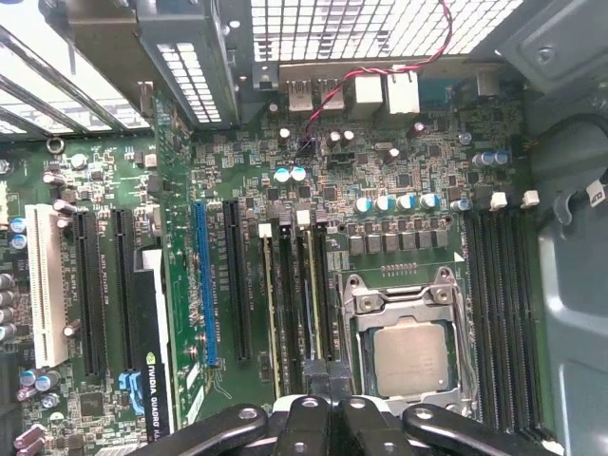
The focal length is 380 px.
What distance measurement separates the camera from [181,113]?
182 mm

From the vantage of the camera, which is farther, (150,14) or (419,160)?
(419,160)

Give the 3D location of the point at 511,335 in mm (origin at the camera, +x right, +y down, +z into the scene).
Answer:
(128, 63, 228)

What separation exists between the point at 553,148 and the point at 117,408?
0.291 meters

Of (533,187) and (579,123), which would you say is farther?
(533,187)

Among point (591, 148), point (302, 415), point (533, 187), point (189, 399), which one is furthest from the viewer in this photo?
point (533, 187)

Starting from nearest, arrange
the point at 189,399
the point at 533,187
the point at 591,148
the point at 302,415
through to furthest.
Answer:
the point at 302,415 → the point at 189,399 → the point at 591,148 → the point at 533,187

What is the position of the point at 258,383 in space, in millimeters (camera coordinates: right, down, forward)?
(-25, 87, 217)

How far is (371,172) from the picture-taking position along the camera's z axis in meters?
0.226

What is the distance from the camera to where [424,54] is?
19.2 cm

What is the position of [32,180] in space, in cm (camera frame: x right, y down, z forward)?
(-15.1, -3.0, 20.9)

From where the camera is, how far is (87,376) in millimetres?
209

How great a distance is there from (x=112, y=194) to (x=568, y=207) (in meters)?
0.260

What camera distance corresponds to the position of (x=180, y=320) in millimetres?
156

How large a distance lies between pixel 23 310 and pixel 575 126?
316 millimetres

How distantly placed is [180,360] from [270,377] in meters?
0.082

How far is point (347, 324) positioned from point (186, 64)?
15.8 cm

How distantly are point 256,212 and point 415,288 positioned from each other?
103mm

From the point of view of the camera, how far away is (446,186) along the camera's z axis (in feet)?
0.755

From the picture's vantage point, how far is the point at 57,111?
0.584 ft

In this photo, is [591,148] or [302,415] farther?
[591,148]

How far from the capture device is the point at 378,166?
227mm

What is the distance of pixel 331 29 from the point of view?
0.524ft
